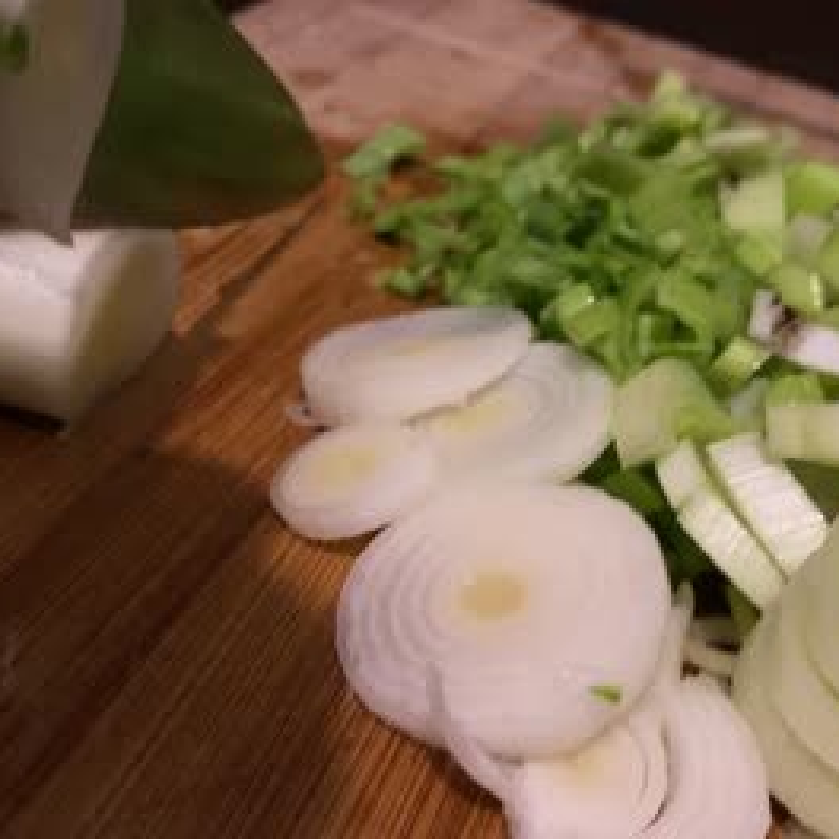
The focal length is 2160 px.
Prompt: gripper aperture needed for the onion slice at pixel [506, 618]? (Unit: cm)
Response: 4.0

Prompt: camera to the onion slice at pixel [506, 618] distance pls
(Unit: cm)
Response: 25.7

